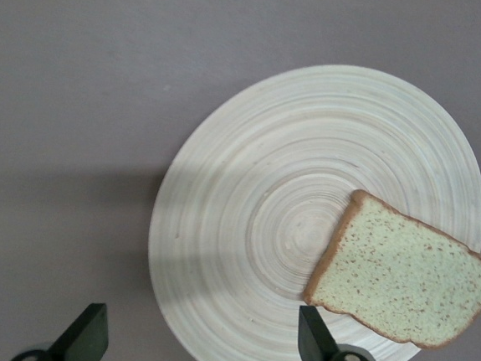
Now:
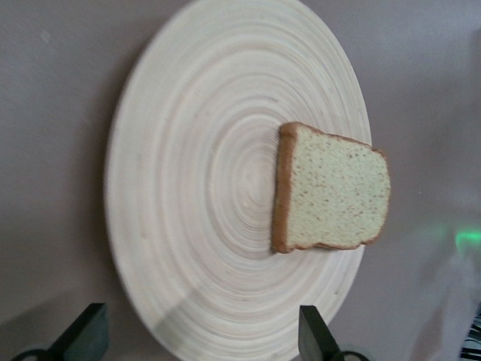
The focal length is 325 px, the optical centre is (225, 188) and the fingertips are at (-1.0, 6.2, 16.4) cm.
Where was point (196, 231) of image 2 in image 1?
[228, 249]
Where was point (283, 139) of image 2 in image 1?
[350, 203]
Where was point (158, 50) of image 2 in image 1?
[222, 112]
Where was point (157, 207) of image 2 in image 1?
[196, 220]
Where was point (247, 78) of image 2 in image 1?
[322, 140]
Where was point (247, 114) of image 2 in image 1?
[315, 171]
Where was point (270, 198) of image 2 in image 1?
[318, 251]
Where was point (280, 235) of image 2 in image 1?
[310, 287]
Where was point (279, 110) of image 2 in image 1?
[358, 175]
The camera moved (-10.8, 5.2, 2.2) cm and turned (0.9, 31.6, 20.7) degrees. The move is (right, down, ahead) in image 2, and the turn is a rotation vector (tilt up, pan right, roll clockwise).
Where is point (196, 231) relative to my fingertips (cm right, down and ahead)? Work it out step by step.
Same point in image 1: (228, 249)
Lens distortion: small
Without the rotation = (228, 249) rotated by (-0.9, -31.6, -20.7) degrees = (62, 293)
Shift in x = 62 − 196 = -134 px
Pixels from centre = 62 − 225 = -163 px
Depth = (focal length × move right − pixels from centre × move ahead) ÷ shift = (325 × (-10.8) − (-163) × 2.2) ÷ (-134) = (-3510 − (-358.6)) ÷ (-134) = -3151.4 ÷ (-134) = 23.5 cm
Right of the camera = (x − centre x) × depth ÷ focal length = (196 − 225) × 23.5 ÷ 325 = -2.1 cm
Down from the camera = (y − centre y) × depth ÷ focal length = (231 − 188) × 23.5 ÷ 325 = 3.1 cm
From the fingertips = (right, down, depth) − fingertips = (-2.1, 3.1, 23.5) − (-1.0, 6.2, 16.4) = (-1.1, -3.1, 7.1) cm
Is that point where the fingertips would close? no
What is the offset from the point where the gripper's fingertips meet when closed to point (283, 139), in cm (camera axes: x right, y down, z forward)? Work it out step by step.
Same point in image 1: (350, 203)
Lens distortion: small
Without the rotation = (350, 203) rotated by (-0.9, -31.6, -20.7) degrees = (166, 196)
Shift in x = 166 − 283 = -117 px
Pixels from centre = 166 − 225 = -59 px
Depth = (focal length × move right − pixels from centre × move ahead) ÷ shift = (325 × (-10.8) − (-59) × 2.2) ÷ (-117) = (-3510 − (-129.8)) ÷ (-117) = -3380.2 ÷ (-117) = 28.9 cm
Right of the camera = (x − centre x) × depth ÷ focal length = (283 − 225) × 28.9 ÷ 325 = 5.2 cm
Down from the camera = (y − centre y) × depth ÷ focal length = (139 − 188) × 28.9 ÷ 325 = -4.4 cm
From the fingertips = (right, down, depth) − fingertips = (5.2, -4.4, 28.9) − (-1.0, 6.2, 16.4) = (6.2, -10.6, 12.5) cm
Is that point where the fingertips would close? no
